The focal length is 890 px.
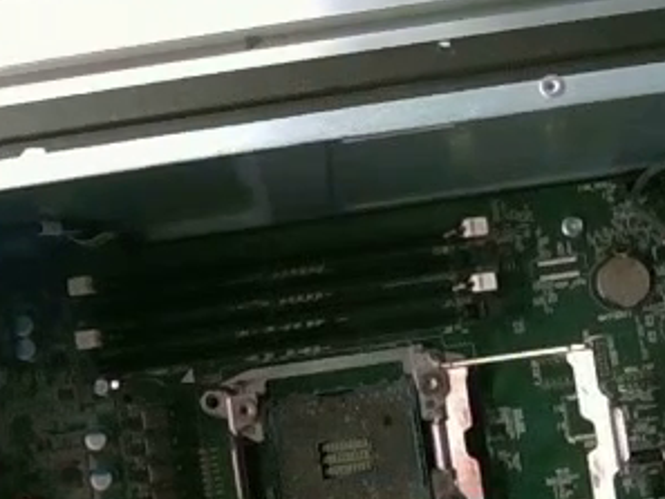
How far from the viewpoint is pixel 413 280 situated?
340 mm

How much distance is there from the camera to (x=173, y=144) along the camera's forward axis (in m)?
0.197

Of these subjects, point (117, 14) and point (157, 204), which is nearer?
point (157, 204)

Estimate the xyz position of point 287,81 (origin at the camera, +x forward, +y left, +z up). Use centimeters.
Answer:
(19.9, 1.0, 3.7)

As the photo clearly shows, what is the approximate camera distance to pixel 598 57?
20.1 centimetres

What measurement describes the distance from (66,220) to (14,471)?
0.341 feet

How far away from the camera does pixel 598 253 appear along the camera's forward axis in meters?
0.343

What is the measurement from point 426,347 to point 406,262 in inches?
1.31

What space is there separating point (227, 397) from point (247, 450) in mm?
22

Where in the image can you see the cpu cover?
(594, 428)

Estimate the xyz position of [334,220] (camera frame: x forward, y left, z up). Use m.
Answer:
(0.344, -0.001, 0.011)

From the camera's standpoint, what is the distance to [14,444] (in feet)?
1.097

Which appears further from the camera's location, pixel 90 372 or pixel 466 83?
pixel 90 372

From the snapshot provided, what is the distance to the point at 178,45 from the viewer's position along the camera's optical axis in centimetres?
37.8

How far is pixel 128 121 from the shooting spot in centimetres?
19.8

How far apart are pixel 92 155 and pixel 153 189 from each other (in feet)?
0.258

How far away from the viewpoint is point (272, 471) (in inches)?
13.00

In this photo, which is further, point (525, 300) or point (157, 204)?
point (525, 300)
